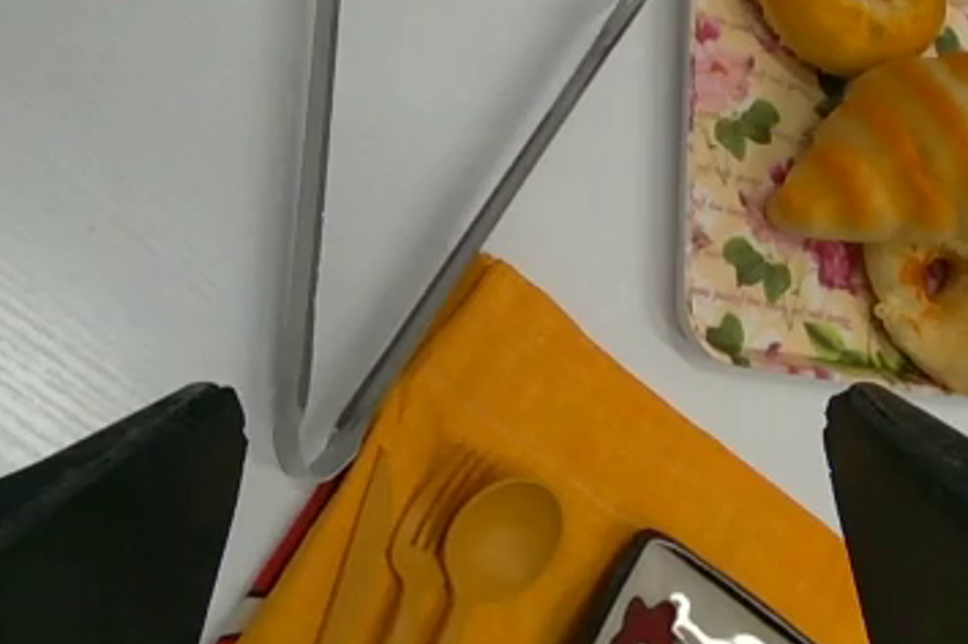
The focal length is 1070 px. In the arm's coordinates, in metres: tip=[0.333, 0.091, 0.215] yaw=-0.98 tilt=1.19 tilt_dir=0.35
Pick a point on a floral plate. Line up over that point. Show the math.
Floral plate: at (775, 298)
Going straight down, the gripper lands at: (207, 470)
Gap right in the image ~ 0.226 m
Gap up in the image ~ 0.076 m
Image right, in the arm's axes = (cos(yaw), sin(yaw)) = (cos(-0.98), sin(-0.98)) = (0.557, -0.830)
Image up, in the arm's axes = (-sin(yaw), cos(yaw)) = (0.830, 0.557)
Move = gap right * image right + gap up * image up = 0.226 * (0.557, -0.830) + 0.076 * (0.830, 0.557) = (0.189, -0.145) m
New position = tip + move = (0.333, 0.091) + (0.189, -0.145) = (0.522, -0.054) m
Distance to move = sqrt(0.189**2 + (-0.145)**2) = 0.238 m
Lined up already (within 0.02 m)? 0.238 >= 0.02, so no
